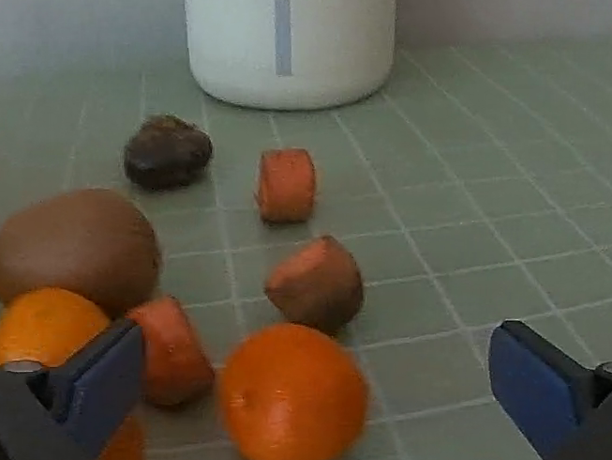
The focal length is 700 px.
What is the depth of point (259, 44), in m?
0.39
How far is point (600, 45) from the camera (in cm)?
53.6
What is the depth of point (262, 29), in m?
0.38
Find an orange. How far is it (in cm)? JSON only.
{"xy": [291, 390], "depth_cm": 16.6}
